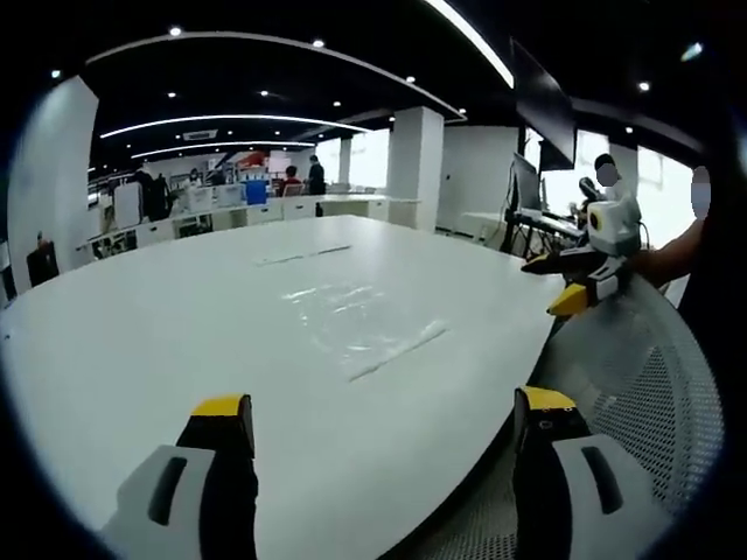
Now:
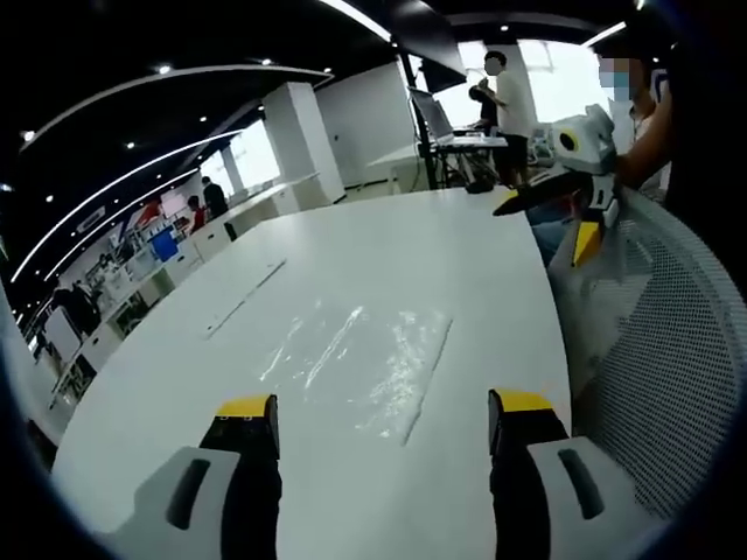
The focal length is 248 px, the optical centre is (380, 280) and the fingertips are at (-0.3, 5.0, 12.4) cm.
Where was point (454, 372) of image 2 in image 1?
[422, 358]
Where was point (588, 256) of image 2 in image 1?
[570, 312]
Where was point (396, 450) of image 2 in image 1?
[342, 381]
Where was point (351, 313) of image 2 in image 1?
[374, 294]
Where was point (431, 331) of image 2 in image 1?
[425, 328]
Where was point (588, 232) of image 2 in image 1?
[572, 291]
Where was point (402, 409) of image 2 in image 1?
[364, 361]
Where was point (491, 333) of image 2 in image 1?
[470, 349]
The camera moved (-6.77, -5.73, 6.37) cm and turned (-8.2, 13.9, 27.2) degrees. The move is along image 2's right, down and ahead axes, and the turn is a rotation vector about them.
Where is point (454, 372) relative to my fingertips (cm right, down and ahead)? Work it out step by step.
Same point in image 1: (422, 358)
Lens distortion: small
Without the rotation = (422, 358) rotated by (8.2, -13.9, -27.2) degrees = (384, 308)
Shift in x = 384 - 454 = -70 px
Pixels from centre = 384 - 380 = 4 px
Depth = (focal length · move right - pixels from centre · move ahead) / shift = (248 · (-6.77) - 4 · 6.37) / (-70) = (-1678.96 - 25.48) / (-70) = -1704.44 / (-70) = 24.3 cm
Right of the camera ≈ 8.0 cm
Down from the camera ≈ 9.9 cm
From the fingertips = (right, down, depth) - fingertips = (8.0, 9.9, 24.3) - (-0.3, 5.0, 12.4) = (8.3, 4.9, 11.9) cm
Would the fingertips close on that exact spot? no
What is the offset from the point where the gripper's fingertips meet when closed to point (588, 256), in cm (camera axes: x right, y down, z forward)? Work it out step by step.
Same point in image 1: (570, 312)
Lens distortion: too large to triangulate
Depth by eye ≈ 16.8 cm
Right of the camera ≈ 19.4 cm
Down from the camera ≈ -2.2 cm
From the fingertips = (right, down, depth) - fingertips = (19.4, -2.2, 16.8) - (-0.3, 5.0, 12.4) = (19.7, -7.2, 4.4) cm
Would the fingertips close on that exact spot? no
